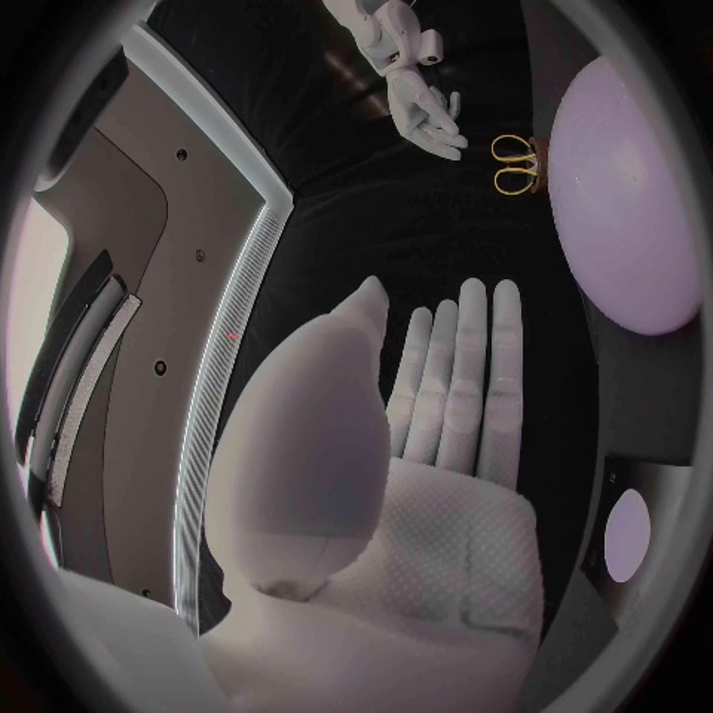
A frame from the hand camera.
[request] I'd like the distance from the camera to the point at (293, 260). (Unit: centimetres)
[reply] around 120.3 centimetres
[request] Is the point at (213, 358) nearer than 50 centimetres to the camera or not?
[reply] no
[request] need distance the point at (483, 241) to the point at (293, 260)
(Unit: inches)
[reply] around 41.9 inches
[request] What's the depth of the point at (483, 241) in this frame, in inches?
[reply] around 25.6 inches
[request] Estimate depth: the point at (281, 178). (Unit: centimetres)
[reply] around 127.8 centimetres
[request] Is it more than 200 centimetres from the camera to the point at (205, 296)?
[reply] no
